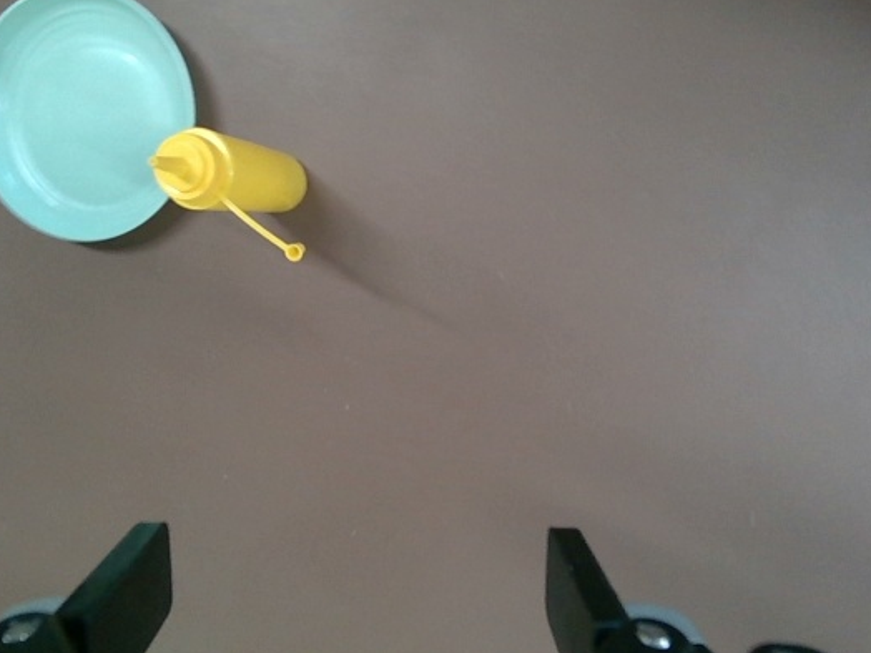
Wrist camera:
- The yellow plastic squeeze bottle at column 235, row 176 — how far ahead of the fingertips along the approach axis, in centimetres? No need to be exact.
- Roughly 26 centimetres.
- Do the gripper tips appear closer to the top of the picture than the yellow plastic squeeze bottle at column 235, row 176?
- No.
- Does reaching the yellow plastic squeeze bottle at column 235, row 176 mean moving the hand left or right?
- Left.
